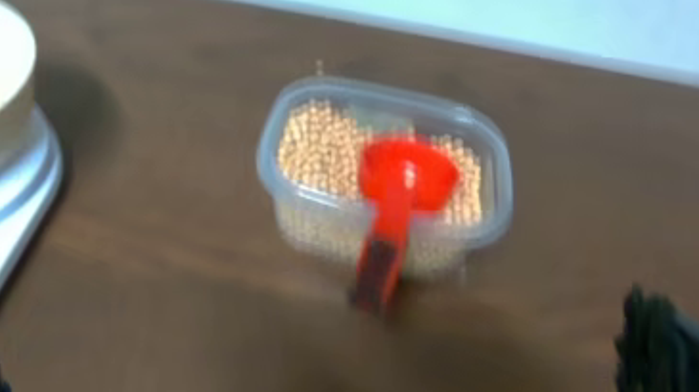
**Tell me how far into the scene point (x=284, y=12) sits, measured from the camera. In millimeters, please.**
619 mm

**Tell me how far into the scene point (x=345, y=211) sits, measured from the camera. In millimeters, please.**
360 mm

**Tell me how far into the scene point (x=27, y=65) sits, measured from the camera. In millimeters, please.**
348 mm

**Tell me how far into the scene point (x=20, y=239) sits, measured from the camera. In millimeters, please.**
364 mm

**Tell me how far into the scene point (x=412, y=362) sits, measured from the camera. In millimeters, please.**
386 mm

